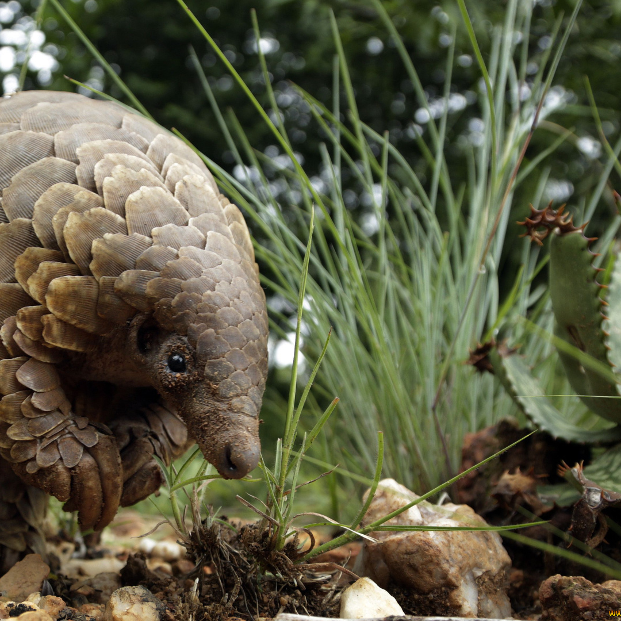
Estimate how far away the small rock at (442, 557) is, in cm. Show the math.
Edges: (356, 563), (510, 563)
Actual span: about 6.9 cm
Span in the image = 510 - 356 = 154 px
Focal length: about 1870 px
Depth = focal length * actual span / span in the image = 1870 * 6.9 / 154 = 83.8 cm
